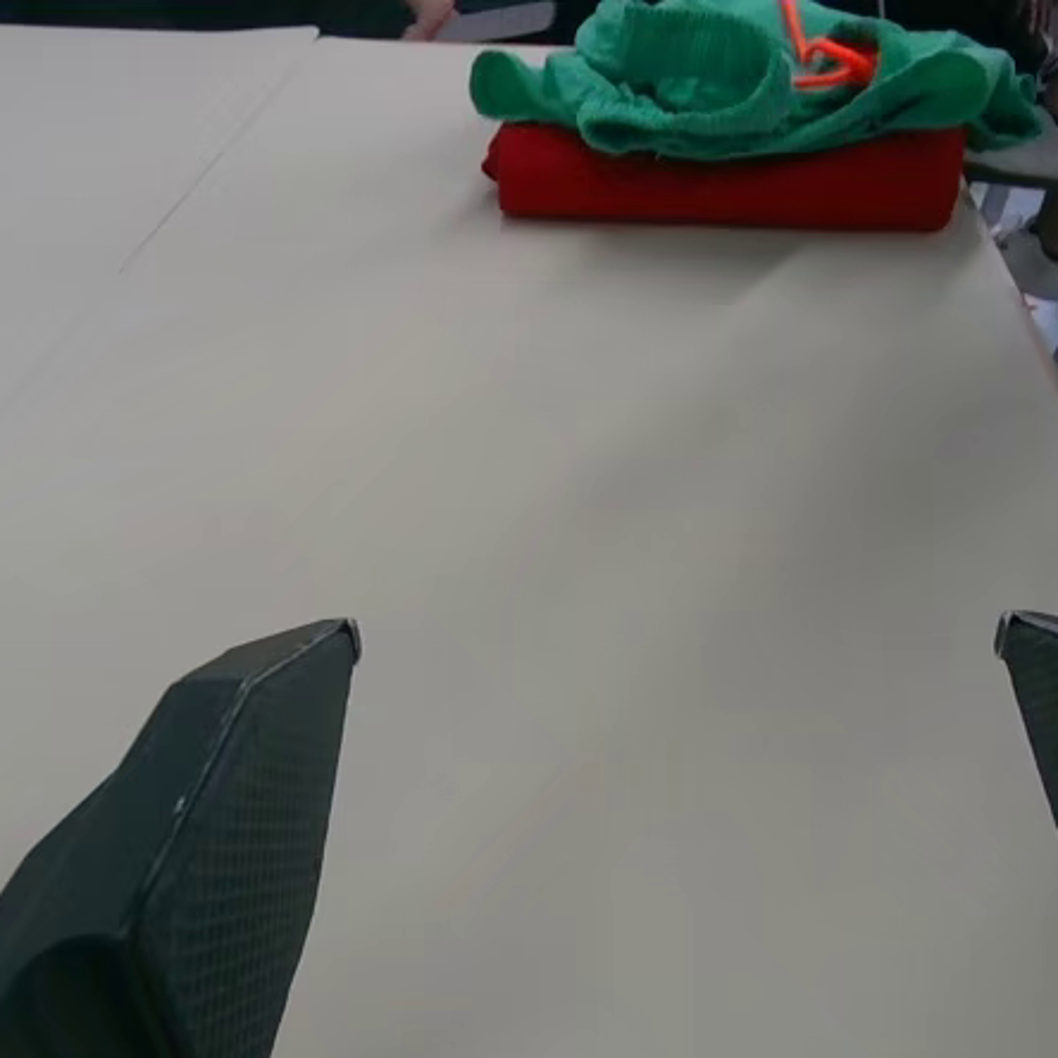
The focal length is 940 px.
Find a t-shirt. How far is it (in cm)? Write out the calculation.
Pixel: (718, 184)
Endpoints: (487, 175), (958, 181)
Size in pixels = √((958 − 487)² + (181 − 175)²) = 471 px
Real size ≈ 21.8 cm
Depth = focal length × real size / size in pixels = 940 × 21.8 / 471 = 43.5 cm
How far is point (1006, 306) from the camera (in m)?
0.400
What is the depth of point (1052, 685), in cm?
9.1
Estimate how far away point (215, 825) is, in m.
0.064
